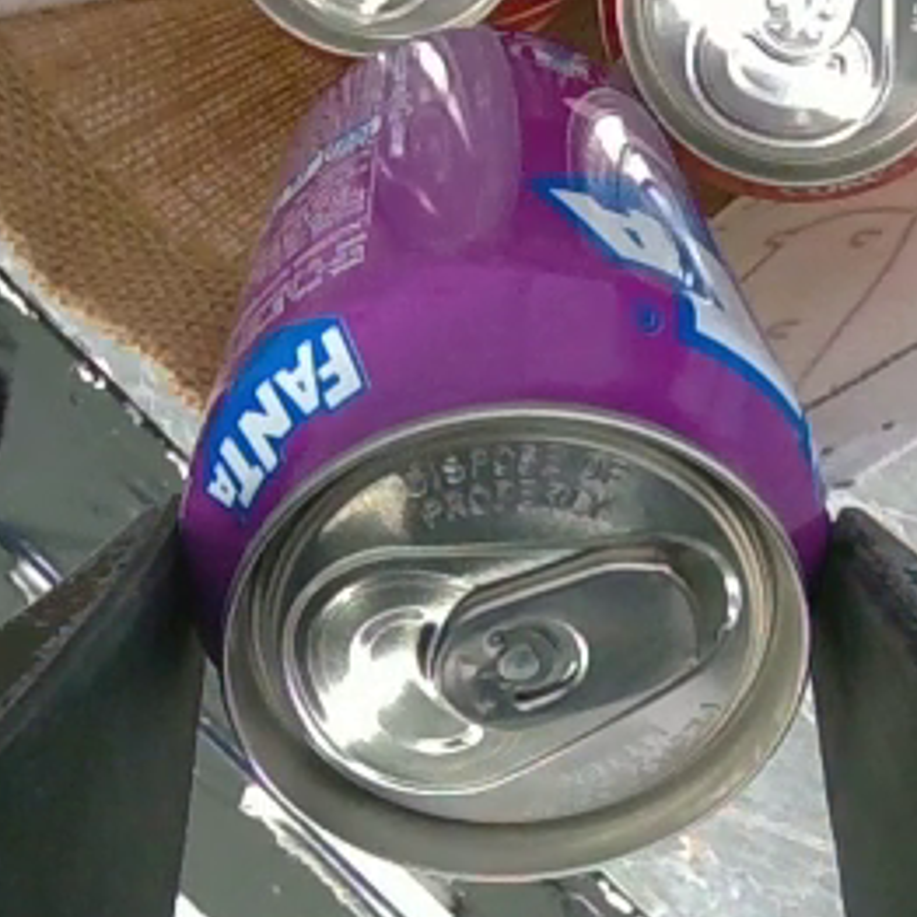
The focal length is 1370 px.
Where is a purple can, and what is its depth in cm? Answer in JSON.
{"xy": [467, 313], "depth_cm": 11.8}
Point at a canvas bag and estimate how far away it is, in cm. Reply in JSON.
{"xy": [113, 152], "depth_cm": 21.2}
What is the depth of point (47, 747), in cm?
9.4
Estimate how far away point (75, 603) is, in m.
0.12
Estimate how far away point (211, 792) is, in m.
0.42
